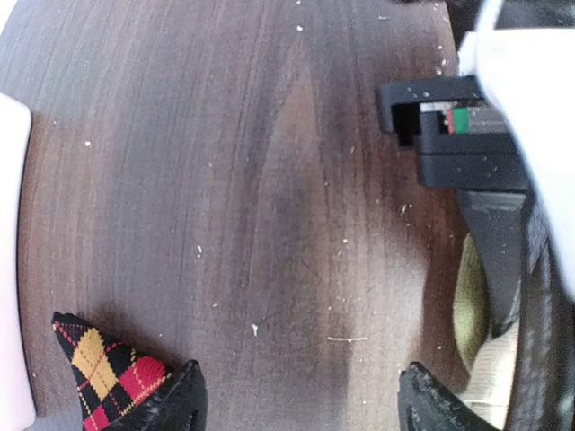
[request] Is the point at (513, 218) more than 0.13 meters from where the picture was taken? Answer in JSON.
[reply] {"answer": false}
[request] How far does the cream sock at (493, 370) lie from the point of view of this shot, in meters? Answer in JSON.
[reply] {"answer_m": 0.087}
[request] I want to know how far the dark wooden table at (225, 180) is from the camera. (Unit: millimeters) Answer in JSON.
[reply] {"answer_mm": 146}
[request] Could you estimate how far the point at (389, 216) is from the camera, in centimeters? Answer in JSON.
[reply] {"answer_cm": 13.3}
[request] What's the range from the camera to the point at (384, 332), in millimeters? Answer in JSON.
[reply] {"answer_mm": 130}
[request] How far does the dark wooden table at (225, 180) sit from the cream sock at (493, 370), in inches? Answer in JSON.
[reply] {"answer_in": 5.7}
